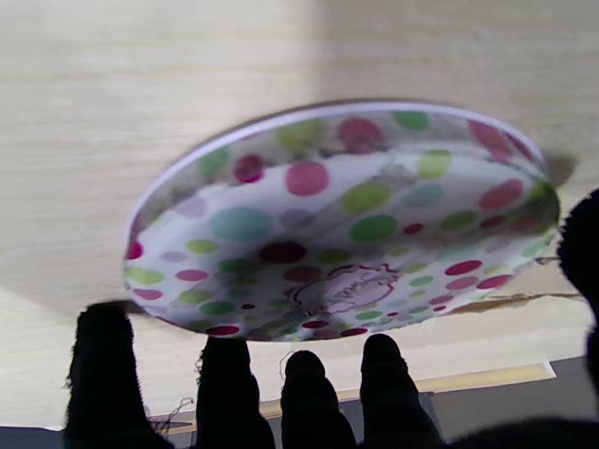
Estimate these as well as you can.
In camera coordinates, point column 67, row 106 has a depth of 6.2 cm.
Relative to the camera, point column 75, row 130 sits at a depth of 6.7 cm.
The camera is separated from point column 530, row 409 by 42.5 cm.
